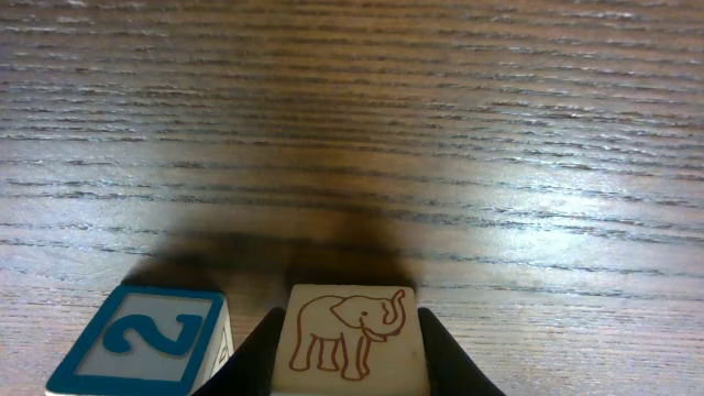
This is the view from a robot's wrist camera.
Input: Could you estimate how far the spot at pixel (339, 186) is from the camera? Measure in cm.
Output: About 8.3 cm.
Input: Depth reading at the spot at pixel (292, 260)? Measure in cm.
Output: 9.4 cm, roughly.
Input: What distance is the spot at pixel (505, 178) from the camera at? Measure in cm.
Output: Estimated at 8.1 cm.
Input: Find out if the spot at pixel (284, 340) is farther than 17 cm from the camera
Output: no
Input: What's the depth to the spot at pixel (248, 120)? Measure in cm.
Output: Estimated at 7.5 cm.
